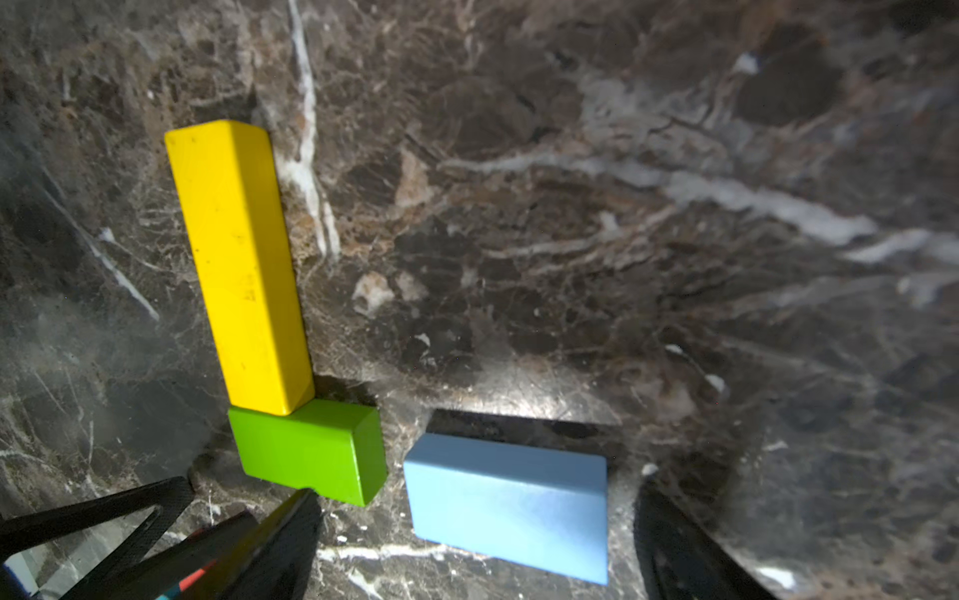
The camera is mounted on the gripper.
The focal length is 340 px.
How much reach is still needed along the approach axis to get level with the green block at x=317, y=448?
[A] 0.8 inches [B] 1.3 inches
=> A
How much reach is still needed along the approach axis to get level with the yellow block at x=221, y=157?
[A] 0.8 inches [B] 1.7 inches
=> B
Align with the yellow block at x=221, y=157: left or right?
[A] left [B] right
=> A
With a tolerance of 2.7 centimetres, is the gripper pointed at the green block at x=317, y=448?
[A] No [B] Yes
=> A
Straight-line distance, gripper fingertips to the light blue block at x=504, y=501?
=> 0.3 inches
